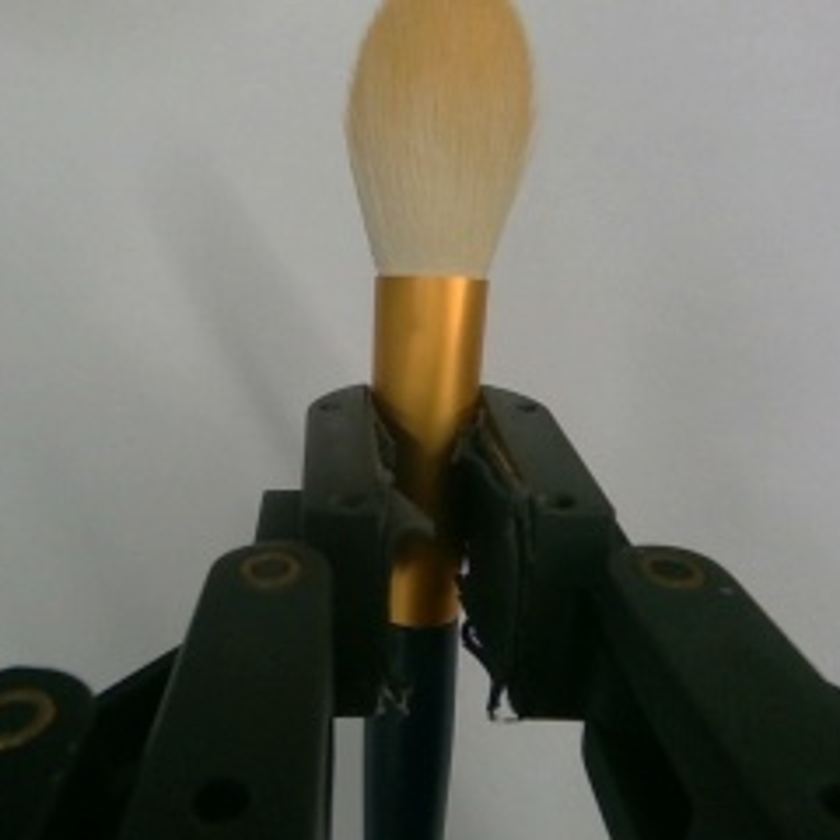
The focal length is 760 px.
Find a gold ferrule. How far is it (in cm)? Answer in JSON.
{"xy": [428, 306], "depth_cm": 8.5}
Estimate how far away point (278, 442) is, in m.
0.19
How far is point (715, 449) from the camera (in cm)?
19.0
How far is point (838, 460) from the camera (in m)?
0.19
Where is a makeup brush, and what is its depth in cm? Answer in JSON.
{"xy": [442, 78], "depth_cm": 7.9}
